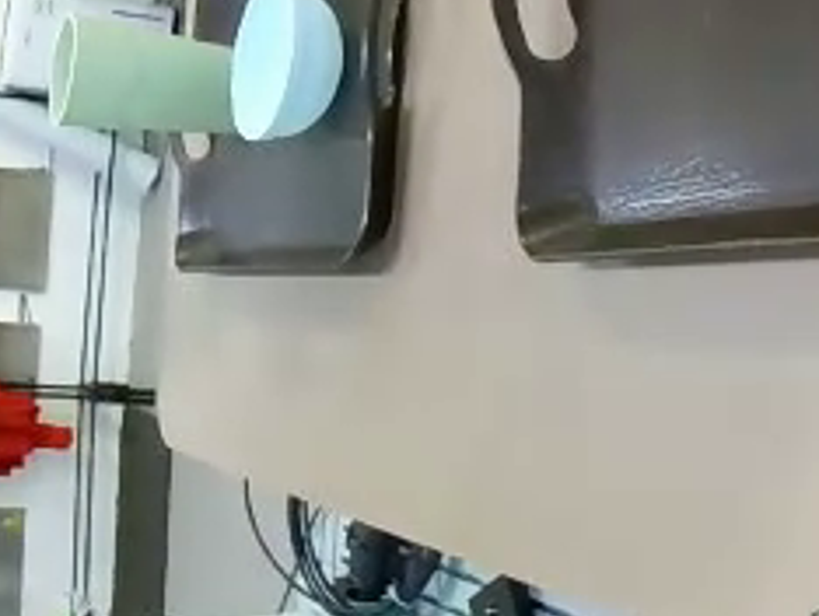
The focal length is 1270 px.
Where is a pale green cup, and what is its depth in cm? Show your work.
Location: (120, 75)
Edge pixels: (139, 126), (145, 25)
Span in pixels = √((145 − 139)² + (126 − 25)²) = 101 px
Actual span ≈ 7.6 cm
Distance = focal length × actual span ÷ span in pixels = 1270 × 7.6 ÷ 101 = 95.6 cm
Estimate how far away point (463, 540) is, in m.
0.69
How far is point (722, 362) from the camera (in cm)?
51.1
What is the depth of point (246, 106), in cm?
86.0
